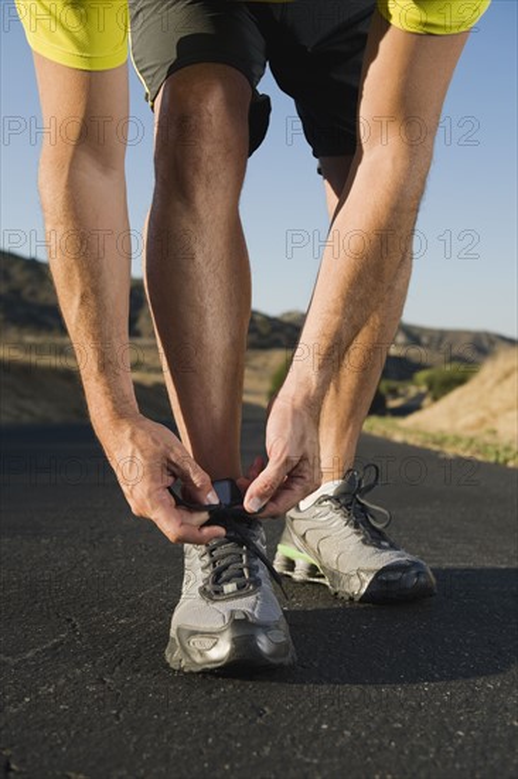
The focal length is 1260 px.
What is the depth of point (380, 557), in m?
1.387
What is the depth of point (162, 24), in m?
1.332
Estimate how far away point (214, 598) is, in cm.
118.7
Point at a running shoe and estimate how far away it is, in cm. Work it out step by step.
Position in the image: (229, 599)
Edges: (227, 667), (234, 485)
Apparent span = sqrt((234 - 227)^2 + (667 - 485)^2) = 182 px
Physical span: about 17.0 cm
Distance from the camera = focal length * physical span / apparent span = 1260 * 17.0 / 182 = 117.7 cm
